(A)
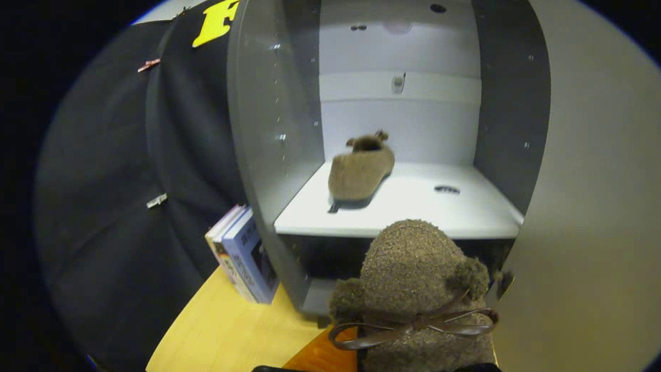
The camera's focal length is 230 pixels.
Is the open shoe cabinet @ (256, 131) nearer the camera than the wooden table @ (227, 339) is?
Yes
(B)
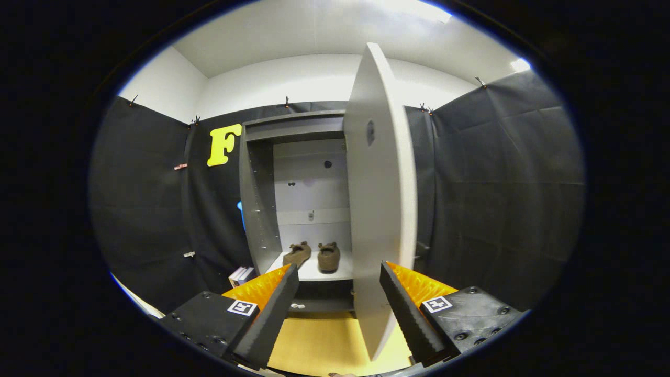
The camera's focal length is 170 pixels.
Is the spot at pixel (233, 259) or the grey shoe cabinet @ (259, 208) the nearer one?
The grey shoe cabinet @ (259, 208)
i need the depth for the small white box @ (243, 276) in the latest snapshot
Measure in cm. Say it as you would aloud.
Fifty-nine centimetres
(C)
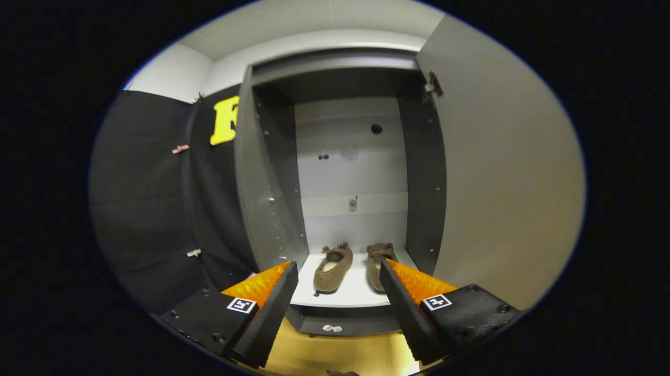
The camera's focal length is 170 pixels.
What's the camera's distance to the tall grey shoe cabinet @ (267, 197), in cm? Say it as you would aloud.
Thirty-one centimetres
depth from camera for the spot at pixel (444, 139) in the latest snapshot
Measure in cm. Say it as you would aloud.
Twenty-four centimetres
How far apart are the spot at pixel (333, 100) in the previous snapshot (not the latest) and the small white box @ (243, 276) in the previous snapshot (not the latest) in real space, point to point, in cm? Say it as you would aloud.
One hundred twenty-four centimetres
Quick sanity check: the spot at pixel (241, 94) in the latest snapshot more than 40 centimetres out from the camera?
No
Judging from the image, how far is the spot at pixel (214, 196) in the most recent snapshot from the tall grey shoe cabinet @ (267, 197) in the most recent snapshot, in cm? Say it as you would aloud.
Sixty-one centimetres
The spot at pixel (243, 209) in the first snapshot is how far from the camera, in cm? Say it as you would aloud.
Fifty-one centimetres
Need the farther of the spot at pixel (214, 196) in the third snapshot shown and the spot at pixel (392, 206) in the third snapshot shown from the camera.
The spot at pixel (214, 196) in the third snapshot shown
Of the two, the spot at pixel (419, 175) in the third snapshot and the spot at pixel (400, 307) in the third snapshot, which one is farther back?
The spot at pixel (419, 175) in the third snapshot
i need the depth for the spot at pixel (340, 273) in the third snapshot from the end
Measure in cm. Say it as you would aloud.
Forty-two centimetres
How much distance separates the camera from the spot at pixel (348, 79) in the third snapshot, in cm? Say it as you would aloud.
Twenty-nine centimetres
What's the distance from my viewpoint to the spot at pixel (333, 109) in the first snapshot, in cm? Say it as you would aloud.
Forty-eight centimetres
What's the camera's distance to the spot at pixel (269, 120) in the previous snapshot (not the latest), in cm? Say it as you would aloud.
Forty-seven centimetres
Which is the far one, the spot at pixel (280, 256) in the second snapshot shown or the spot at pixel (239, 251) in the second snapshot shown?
The spot at pixel (239, 251) in the second snapshot shown
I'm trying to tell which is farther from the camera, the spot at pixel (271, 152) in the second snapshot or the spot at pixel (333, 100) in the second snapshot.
The spot at pixel (333, 100) in the second snapshot
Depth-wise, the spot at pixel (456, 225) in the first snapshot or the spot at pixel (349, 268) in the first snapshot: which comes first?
The spot at pixel (456, 225) in the first snapshot
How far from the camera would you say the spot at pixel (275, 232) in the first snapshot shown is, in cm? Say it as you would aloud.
Thirty centimetres
